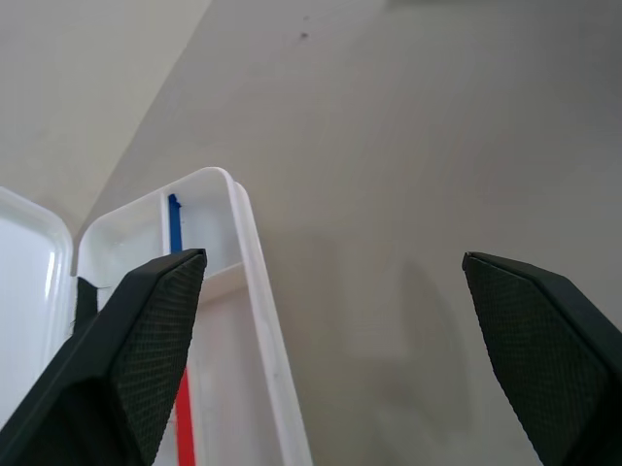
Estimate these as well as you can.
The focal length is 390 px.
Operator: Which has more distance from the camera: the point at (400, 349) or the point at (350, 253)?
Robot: Looking at the point at (350, 253) and the point at (400, 349), the one further back is the point at (350, 253).
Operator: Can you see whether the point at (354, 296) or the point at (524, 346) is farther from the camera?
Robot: Given the point at (354, 296) and the point at (524, 346), the farther one from the lens is the point at (354, 296).
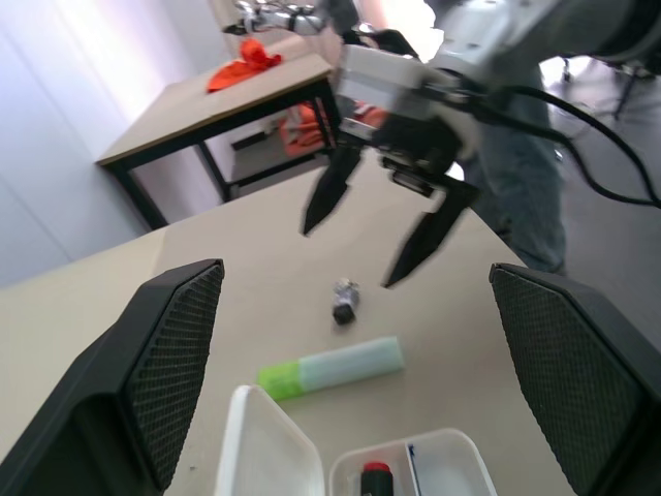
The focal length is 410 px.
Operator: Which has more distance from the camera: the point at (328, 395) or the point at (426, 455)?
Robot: Looking at the point at (426, 455) and the point at (328, 395), the one further back is the point at (328, 395).
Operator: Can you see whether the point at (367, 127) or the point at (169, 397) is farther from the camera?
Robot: Given the point at (367, 127) and the point at (169, 397), the farther one from the lens is the point at (367, 127).
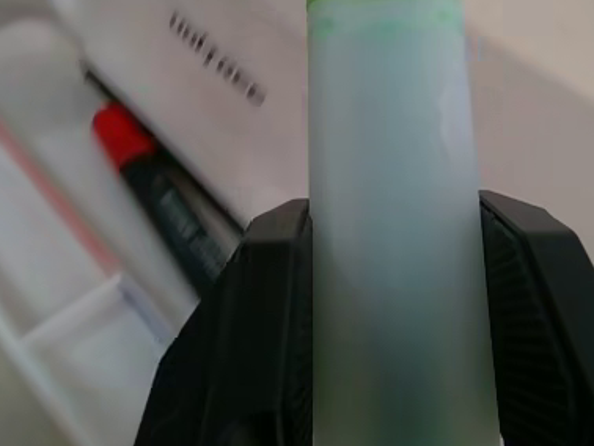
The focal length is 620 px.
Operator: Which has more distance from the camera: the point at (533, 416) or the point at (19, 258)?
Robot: Looking at the point at (19, 258) and the point at (533, 416), the one further back is the point at (19, 258).
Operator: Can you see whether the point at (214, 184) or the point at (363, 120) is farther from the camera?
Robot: Given the point at (214, 184) and the point at (363, 120), the farther one from the lens is the point at (214, 184).
